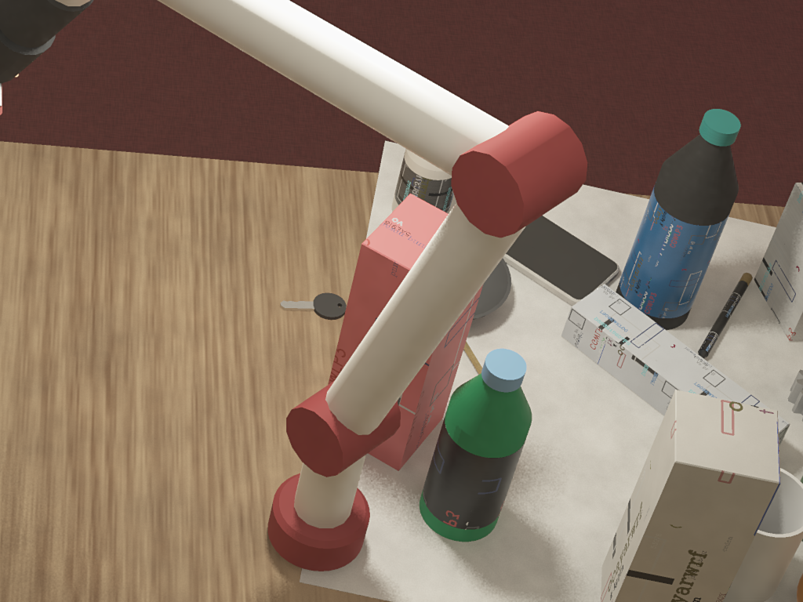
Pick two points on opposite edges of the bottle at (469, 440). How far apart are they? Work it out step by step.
Real size ≈ 6.1 cm
Edges: (440, 431), (519, 457)
Apparent size = √((519 − 440)² + (457 − 431)²) = 83 px
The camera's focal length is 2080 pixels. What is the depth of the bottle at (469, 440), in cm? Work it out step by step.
Distance from the camera = focal length × real size ÷ apparent size = 2080 × 6.1 ÷ 83 = 152.9 cm
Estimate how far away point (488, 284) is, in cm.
174.9
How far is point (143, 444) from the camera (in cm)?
156.8
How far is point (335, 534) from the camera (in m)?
1.496
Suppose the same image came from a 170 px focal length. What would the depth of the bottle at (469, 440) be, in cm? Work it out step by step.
Distance from the camera = focal length × real size ÷ apparent size = 170 × 6.1 ÷ 83 = 12.5 cm
